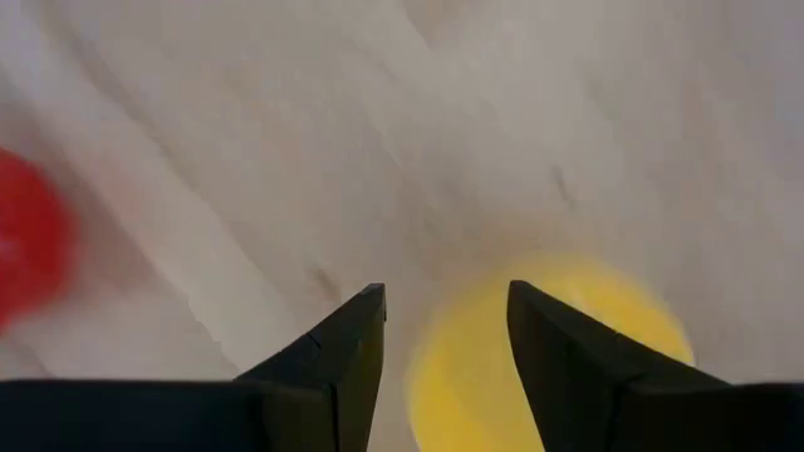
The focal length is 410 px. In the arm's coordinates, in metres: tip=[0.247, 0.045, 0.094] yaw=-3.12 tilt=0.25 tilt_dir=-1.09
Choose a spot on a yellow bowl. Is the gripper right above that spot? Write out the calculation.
Yellow bowl: at (467, 402)
Where the gripper would land: (447, 233)
Gap right in the image ≈ 0.014 m
Gap up in the image ≈ -0.096 m
Image right, in the arm's axes = (cos(yaw), sin(yaw)) = (cos(-3.12), sin(-3.12)) = (-1.000, -0.022)
Image up, in the arm's axes = (-sin(yaw), cos(yaw)) = (0.022, -1.000)
Move = gap right × image right + gap up × image up = 0.014 × (-1.000, -0.022) + (-0.096) × (0.022, -1.000) = (-0.016, 0.096) m
Target = tip + move = (0.247, 0.045) + (-0.016, 0.096) = (0.231, 0.141) m
Distance to move = √((-0.016)² + 0.096²) = 0.097 m
Lined up (within 0.02 m)? 0.097 ≥ 0.02, so no
